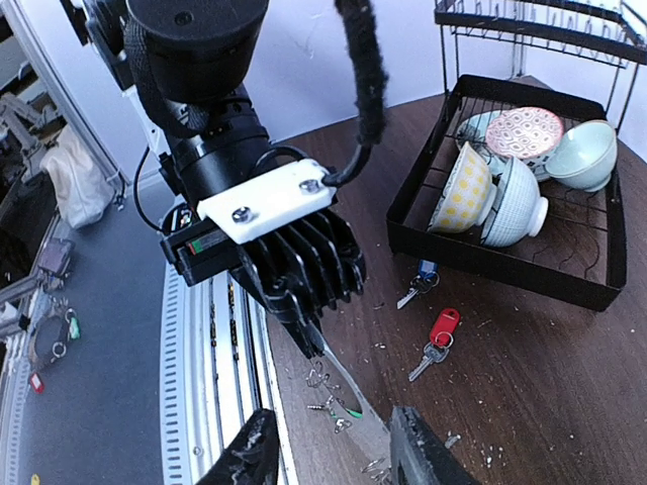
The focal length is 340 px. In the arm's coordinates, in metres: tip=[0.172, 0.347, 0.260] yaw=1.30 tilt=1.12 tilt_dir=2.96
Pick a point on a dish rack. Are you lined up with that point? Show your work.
Dish rack: pixel (573, 263)
Going straight down, the gripper lands at: (382, 463)
Error right in the image ≈ 0.264 m
Error up in the image ≈ 0.186 m
Image right, in the arm's axes = (cos(yaw), sin(yaw)) = (cos(1.30), sin(1.30)) = (0.267, 0.964)
Image up, in the arm's axes = (-sin(yaw), cos(yaw)) = (-0.964, 0.267)
Move = error right · image right + error up · image up = 0.264 · (0.267, 0.964) + 0.186 · (-0.964, 0.267) = (-0.109, 0.304) m
Goal = tip + move = (0.172, 0.347) + (-0.109, 0.304) = (0.063, 0.651) m
Length of the move = √((-0.109)² + 0.304²) = 0.323 m
Lined up (within 0.02 m)? 0.323 ≥ 0.02, so no
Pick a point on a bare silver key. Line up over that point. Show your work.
Bare silver key: pixel (435, 354)
Going straight down, the gripper lands at: (382, 463)
Error right in the image ≈ 0.064 m
Error up in the image ≈ 0.108 m
Image right, in the arm's axes = (cos(yaw), sin(yaw)) = (cos(1.30), sin(1.30)) = (0.267, 0.964)
Image up, in the arm's axes = (-sin(yaw), cos(yaw)) = (-0.964, 0.267)
Move = error right · image right + error up · image up = 0.064 · (0.267, 0.964) + 0.108 · (-0.964, 0.267) = (-0.087, 0.091) m
Goal = tip + move = (0.172, 0.347) + (-0.087, 0.091) = (0.085, 0.438) m
Length of the move = √((-0.087)² + 0.091²) = 0.126 m
Lined up before moving (within 0.02 m)? 0.126 ≥ 0.02, so no
